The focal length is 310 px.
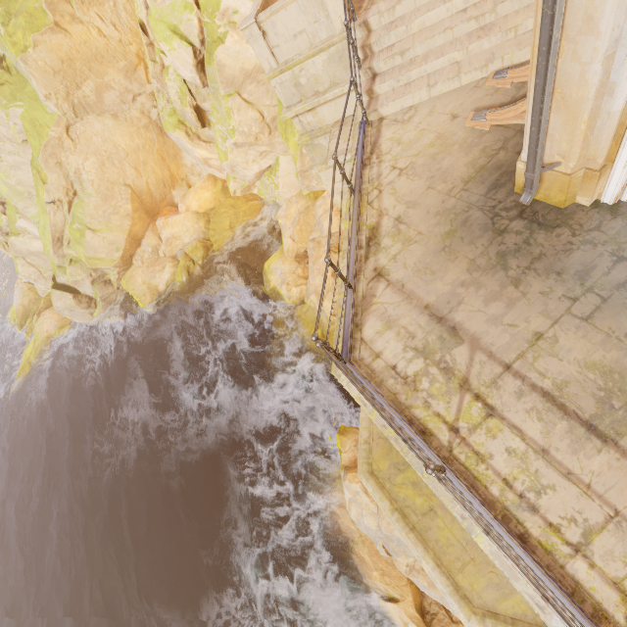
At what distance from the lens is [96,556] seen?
1680 cm

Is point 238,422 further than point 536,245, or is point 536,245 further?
point 238,422

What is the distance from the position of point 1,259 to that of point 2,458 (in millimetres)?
41637

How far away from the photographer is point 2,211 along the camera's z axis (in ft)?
72.6

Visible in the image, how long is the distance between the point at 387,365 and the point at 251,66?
15.8 meters

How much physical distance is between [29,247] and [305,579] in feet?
92.6

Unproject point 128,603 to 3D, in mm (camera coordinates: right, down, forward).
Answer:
(-8702, 13689, 14773)

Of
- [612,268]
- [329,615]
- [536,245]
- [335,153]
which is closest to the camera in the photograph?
[612,268]

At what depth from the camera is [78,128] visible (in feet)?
58.6

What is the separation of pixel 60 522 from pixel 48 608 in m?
4.06

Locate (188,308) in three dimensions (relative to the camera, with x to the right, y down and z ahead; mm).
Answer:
(-8890, -383, 22312)

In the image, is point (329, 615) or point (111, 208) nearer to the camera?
point (329, 615)

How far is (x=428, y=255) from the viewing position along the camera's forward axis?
16.7 ft

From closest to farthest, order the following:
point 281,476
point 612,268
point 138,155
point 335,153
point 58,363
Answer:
1. point 612,268
2. point 335,153
3. point 281,476
4. point 138,155
5. point 58,363

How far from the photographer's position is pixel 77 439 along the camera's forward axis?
2183 centimetres

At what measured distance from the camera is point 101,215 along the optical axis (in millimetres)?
20703

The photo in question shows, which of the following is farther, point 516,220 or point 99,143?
point 99,143

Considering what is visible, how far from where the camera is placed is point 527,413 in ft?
11.9

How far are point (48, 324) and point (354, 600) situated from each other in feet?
105

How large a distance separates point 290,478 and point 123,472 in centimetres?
1141

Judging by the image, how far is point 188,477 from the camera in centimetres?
1622

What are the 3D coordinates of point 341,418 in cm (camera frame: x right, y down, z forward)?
(123, 464, 1381)

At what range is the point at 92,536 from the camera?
57.5 ft
